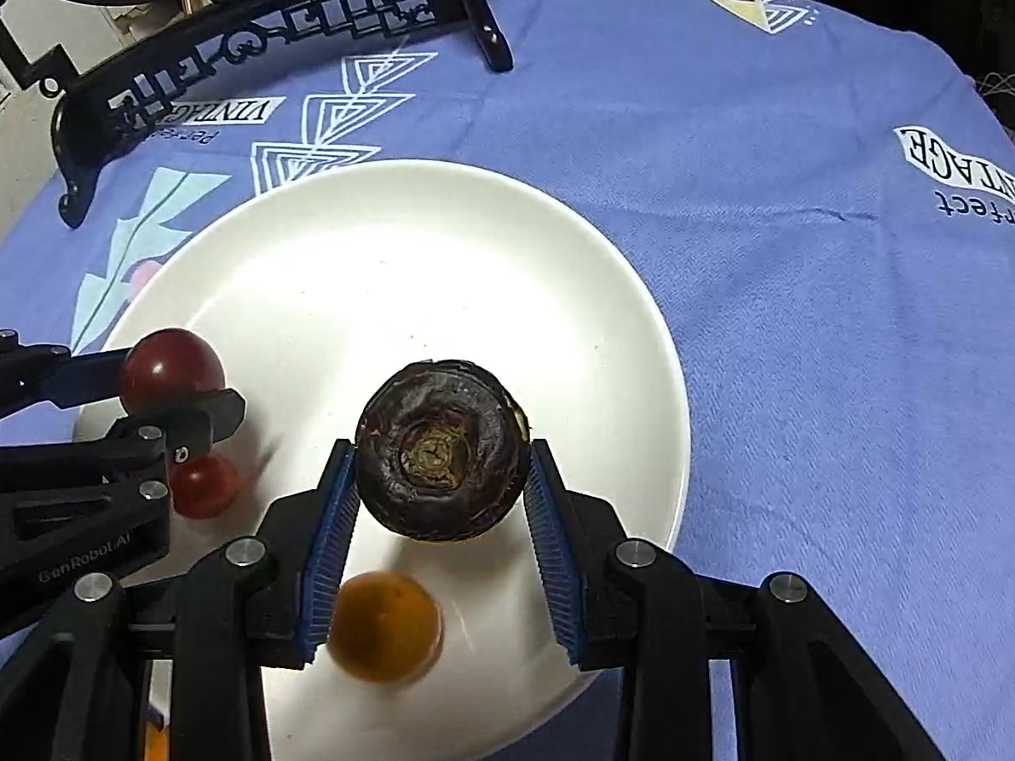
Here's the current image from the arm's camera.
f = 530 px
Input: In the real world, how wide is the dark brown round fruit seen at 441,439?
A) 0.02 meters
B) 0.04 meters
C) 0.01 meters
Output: B
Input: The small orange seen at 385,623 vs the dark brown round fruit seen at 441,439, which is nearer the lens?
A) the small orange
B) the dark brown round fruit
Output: B
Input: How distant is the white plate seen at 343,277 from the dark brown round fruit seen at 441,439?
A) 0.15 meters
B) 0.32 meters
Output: A
